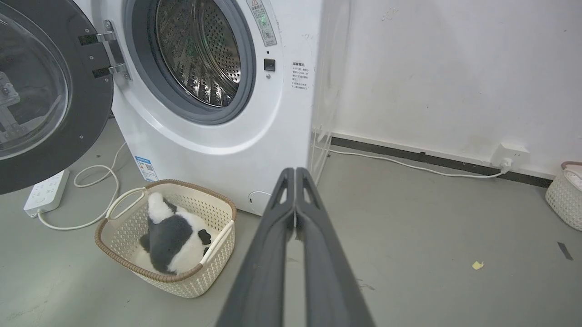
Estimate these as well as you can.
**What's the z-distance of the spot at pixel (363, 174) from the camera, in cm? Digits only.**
91.7

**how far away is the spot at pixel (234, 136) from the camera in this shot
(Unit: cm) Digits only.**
56.2

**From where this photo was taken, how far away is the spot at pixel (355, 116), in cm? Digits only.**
96.2

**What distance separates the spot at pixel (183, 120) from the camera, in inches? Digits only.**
23.4

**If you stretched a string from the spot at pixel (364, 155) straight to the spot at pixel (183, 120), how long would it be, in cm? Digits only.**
75.9

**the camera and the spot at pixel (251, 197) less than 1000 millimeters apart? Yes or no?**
Yes

